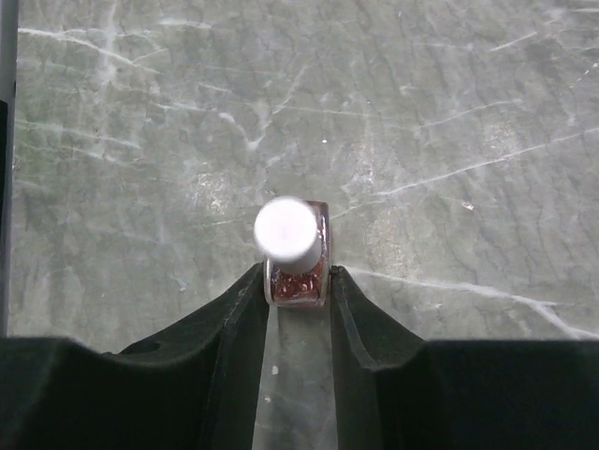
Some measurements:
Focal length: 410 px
Question: Judge whether point (528, 198) lies more than 0.09 meters away from the camera. (yes/no)
Answer: Yes.

Question: Now determine: point (408, 151) or point (90, 23), which is farther from the camera? Use a full sentence.
Answer: Ranking point (408, 151) and point (90, 23) by depth, the farther comes out as point (90, 23).

Question: Estimate depth: point (354, 71). Give it in metres. Use a full sentence.
Answer: The camera sees point (354, 71) at a depth of 0.177 meters.

Question: Measure point (408, 151) to point (354, 71), straight line. Give it in metres. Use a full sentence.
Answer: Point (354, 71) lies at a distance from point (408, 151) of about 0.044 meters.

Question: Would you say point (500, 292) or point (292, 41) is farther from the camera? Use a full sentence.
Answer: Between point (292, 41) and point (500, 292), the one that lies farther from the camera is point (292, 41).

